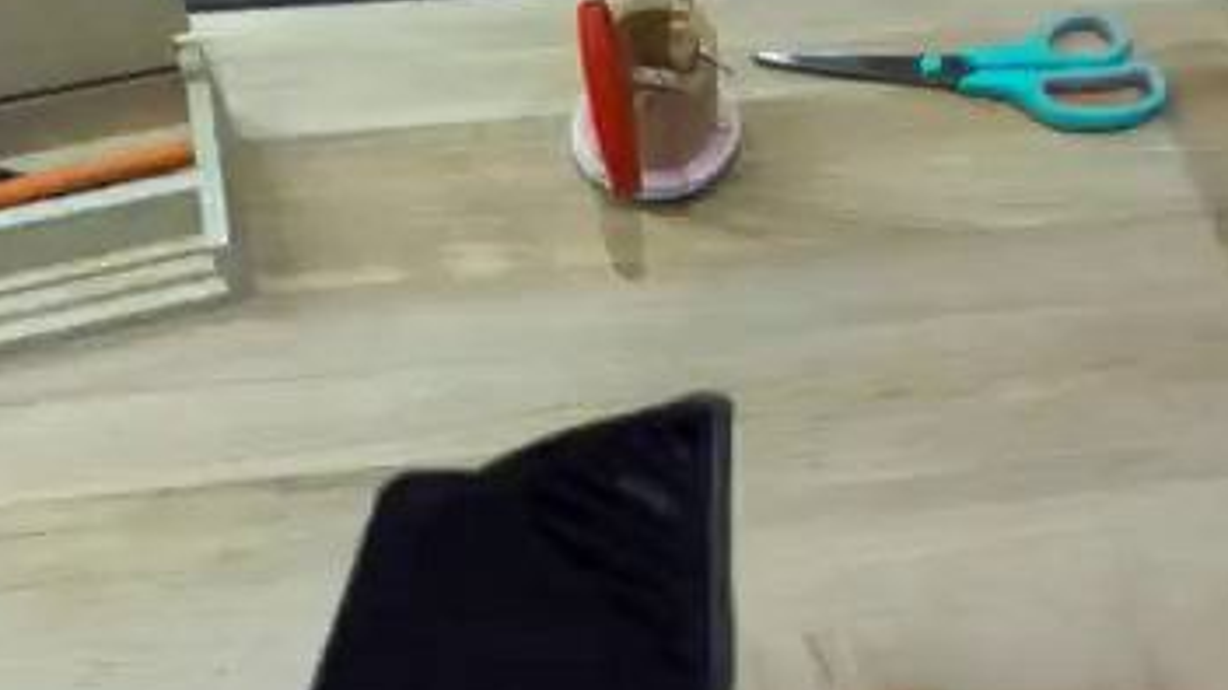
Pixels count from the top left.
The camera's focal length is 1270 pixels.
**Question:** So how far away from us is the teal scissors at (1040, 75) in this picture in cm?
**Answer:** 64.3 cm.

